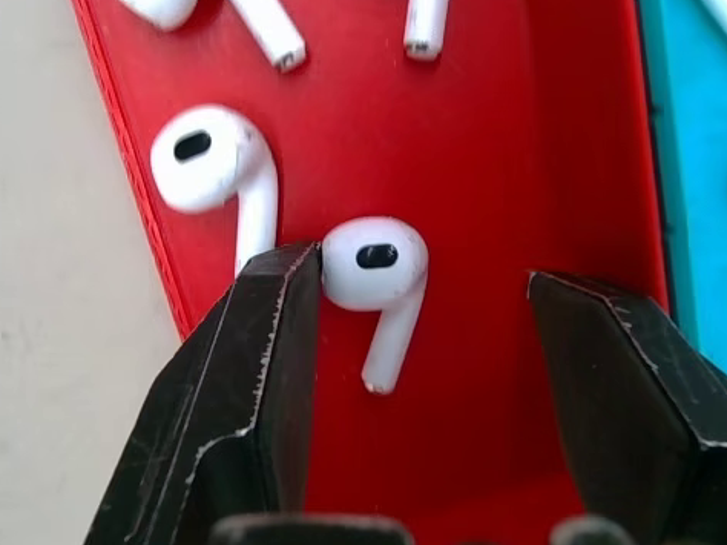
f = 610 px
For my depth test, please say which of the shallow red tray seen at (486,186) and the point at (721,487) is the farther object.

The shallow red tray seen at (486,186)

